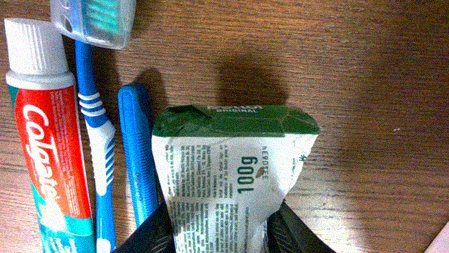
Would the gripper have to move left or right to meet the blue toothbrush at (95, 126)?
Left.
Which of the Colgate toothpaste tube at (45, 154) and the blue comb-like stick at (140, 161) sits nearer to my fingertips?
The blue comb-like stick.
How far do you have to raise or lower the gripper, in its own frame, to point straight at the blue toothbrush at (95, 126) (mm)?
Up 28 millimeters.
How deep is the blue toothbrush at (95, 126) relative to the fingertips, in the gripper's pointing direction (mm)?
19 millimeters.
